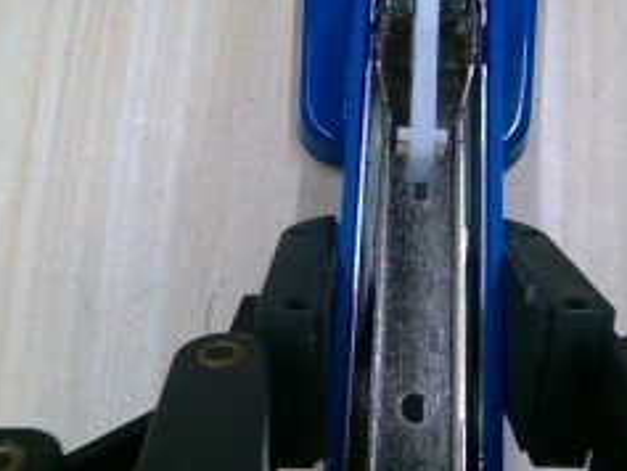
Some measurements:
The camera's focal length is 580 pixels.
<question>Now find how far the point at column 173, row 141 is from the point at column 107, row 14. Use cm. Roughly is fine. Leave out the unit.</question>
<answer>4</answer>
<question>Which is nearer in depth, the point at column 334, row 239 or the point at column 197, row 88?</question>
<answer>point at column 334, row 239</answer>
<question>Need depth of the point at column 395, row 215 from the camera. Use cm. Roughly is fine. Leave out the unit.</question>
<answer>9</answer>
<question>Tell me the distance from the viewpoint to the point at column 173, row 141. Use cm. Roughly is fine. Leave out the unit.</question>
<answer>13</answer>
<question>Depth to the point at column 384, row 213, please. Use cm. Roughly is fine. Leave out the unit.</question>
<answer>9</answer>
<question>What depth would a depth sensor at the camera report for the point at column 546, row 56 (cm)? Roughly is fine. Leave out the unit.</question>
<answer>13</answer>
<question>What's the camera's distance to the point at column 107, row 14 (cm)? Roughly is fine. Leave out the unit.</question>
<answer>15</answer>
